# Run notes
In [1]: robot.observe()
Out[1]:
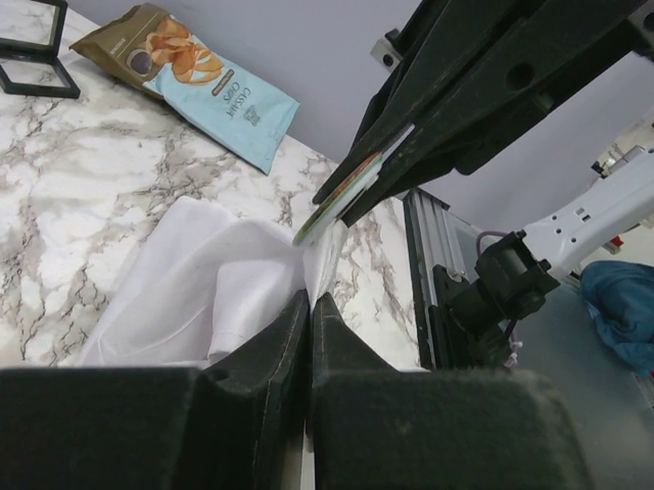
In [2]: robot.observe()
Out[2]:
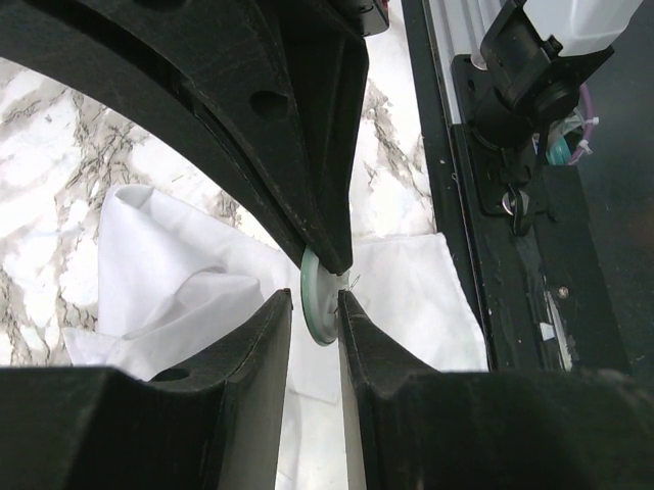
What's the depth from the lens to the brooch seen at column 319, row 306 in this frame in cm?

The distance from the camera to the brooch seen at column 319, row 306 is 13.5cm.

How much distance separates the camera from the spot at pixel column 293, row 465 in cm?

Along the camera's viewing axis, the spot at pixel column 293, row 465 is 31.1cm out.

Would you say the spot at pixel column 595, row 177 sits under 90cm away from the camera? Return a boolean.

true

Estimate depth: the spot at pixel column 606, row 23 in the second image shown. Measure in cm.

The range from the camera to the spot at pixel column 606, row 23 in the second image shown is 26.6cm.

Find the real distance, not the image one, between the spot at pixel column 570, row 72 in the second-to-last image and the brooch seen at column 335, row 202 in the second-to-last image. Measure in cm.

The real-world distance between the spot at pixel column 570, row 72 in the second-to-last image and the brooch seen at column 335, row 202 in the second-to-last image is approximately 10.6cm.

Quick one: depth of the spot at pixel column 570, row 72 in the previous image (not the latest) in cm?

Measured from the camera, the spot at pixel column 570, row 72 in the previous image (not the latest) is 15.4cm away.

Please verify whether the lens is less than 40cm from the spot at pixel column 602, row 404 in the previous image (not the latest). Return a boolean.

false

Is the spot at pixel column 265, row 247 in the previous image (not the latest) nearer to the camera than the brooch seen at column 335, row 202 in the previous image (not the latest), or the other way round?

Between the brooch seen at column 335, row 202 in the previous image (not the latest) and the spot at pixel column 265, row 247 in the previous image (not the latest), the one that comes first in depth is the brooch seen at column 335, row 202 in the previous image (not the latest).

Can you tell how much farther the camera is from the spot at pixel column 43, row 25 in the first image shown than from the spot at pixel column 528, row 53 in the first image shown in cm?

Behind the spot at pixel column 528, row 53 in the first image shown, at a greater camera distance, sits the spot at pixel column 43, row 25 in the first image shown, by 37.5cm.

